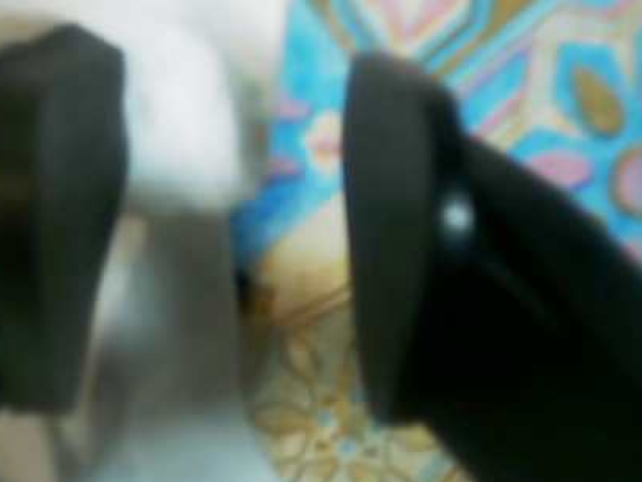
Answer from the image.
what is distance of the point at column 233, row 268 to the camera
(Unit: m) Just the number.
0.191

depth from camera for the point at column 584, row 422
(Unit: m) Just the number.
0.075

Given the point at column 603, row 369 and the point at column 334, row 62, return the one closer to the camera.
point at column 603, row 369

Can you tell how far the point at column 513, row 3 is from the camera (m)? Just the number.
0.204

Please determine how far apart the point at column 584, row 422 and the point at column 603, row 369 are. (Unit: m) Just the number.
0.006

